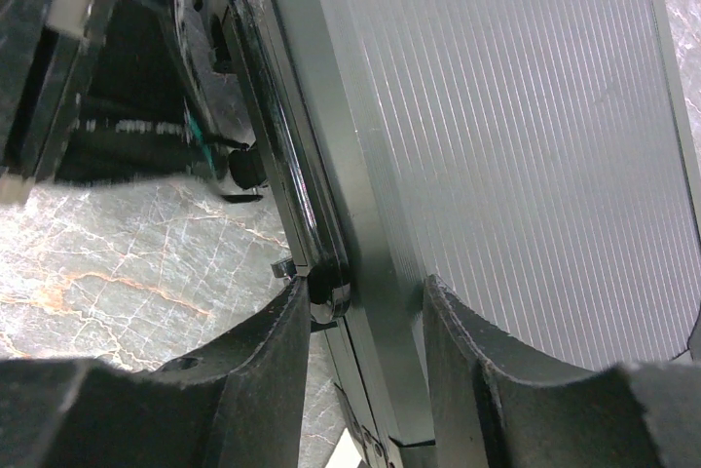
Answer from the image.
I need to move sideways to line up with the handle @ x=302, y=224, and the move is 2 centimetres left.
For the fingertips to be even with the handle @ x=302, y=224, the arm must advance 1 centimetre.
